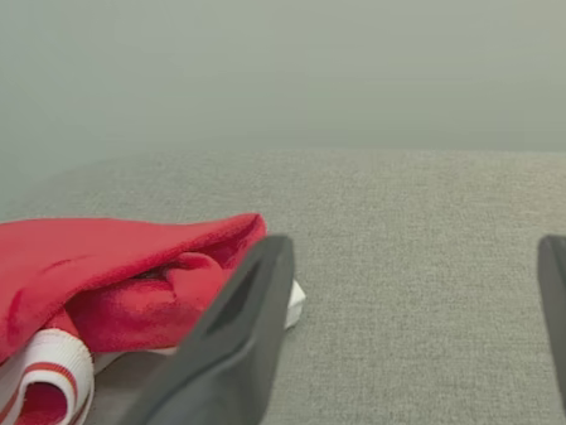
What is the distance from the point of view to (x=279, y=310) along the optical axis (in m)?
0.095

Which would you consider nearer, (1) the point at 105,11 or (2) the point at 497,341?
(2) the point at 497,341

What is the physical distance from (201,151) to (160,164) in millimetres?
34

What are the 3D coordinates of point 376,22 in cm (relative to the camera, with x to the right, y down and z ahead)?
(10.8, -22.1, 71.0)

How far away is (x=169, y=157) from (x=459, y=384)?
0.325 meters

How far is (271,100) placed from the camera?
78.3cm

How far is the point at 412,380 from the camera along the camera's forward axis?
0.857 ft

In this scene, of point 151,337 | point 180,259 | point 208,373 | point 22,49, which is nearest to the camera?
point 208,373

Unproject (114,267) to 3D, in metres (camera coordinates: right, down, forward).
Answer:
(-0.068, 0.023, 0.265)

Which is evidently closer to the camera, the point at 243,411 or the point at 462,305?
the point at 243,411

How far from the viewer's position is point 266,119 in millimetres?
797

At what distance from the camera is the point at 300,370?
27.6 centimetres

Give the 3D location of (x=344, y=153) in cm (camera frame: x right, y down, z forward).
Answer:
(4.9, -4.7, 48.7)

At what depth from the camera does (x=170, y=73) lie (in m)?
0.791

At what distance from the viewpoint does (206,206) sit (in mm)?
423

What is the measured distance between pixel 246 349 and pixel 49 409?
0.193 metres

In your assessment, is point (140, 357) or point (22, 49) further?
point (22, 49)

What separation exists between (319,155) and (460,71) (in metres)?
0.324

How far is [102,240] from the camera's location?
0.302 metres

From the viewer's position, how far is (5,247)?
0.324 metres

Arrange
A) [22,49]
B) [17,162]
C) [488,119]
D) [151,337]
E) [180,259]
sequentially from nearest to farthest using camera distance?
[151,337], [180,259], [488,119], [22,49], [17,162]

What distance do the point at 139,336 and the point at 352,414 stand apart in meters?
0.091

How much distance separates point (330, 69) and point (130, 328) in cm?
55.1
